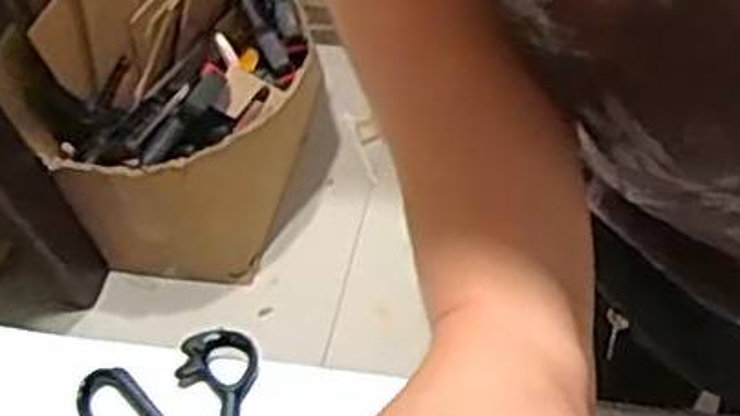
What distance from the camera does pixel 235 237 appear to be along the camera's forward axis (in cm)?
155.7

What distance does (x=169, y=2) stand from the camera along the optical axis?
1.46 metres

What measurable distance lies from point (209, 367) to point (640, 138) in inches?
16.29

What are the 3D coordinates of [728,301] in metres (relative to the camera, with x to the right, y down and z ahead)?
(0.150, 0.039, 0.424)

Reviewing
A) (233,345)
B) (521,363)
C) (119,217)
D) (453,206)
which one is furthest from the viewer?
(119,217)

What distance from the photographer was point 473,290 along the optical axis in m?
0.28

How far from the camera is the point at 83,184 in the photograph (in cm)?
147.5

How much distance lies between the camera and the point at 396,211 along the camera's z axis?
5.122ft

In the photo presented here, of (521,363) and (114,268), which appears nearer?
(521,363)

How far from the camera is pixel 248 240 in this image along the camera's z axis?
156.9cm

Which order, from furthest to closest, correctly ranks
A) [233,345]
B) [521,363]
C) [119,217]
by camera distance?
[119,217] → [233,345] → [521,363]

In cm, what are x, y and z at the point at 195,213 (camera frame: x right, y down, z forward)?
(-24.8, 0.8, 153.1)

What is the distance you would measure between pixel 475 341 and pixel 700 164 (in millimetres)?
91

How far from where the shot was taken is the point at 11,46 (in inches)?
53.69

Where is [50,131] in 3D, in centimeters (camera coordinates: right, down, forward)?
(-41.2, -10.0, 140.6)

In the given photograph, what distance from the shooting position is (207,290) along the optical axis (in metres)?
1.56

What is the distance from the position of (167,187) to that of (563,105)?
48.34 inches

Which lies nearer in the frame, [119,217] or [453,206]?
[453,206]

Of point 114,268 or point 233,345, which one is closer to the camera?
point 233,345

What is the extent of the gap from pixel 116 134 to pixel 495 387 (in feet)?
4.00

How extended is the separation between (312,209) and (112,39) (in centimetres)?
37.9

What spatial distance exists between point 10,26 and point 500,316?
1.24 meters

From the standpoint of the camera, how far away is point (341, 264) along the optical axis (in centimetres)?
152.9
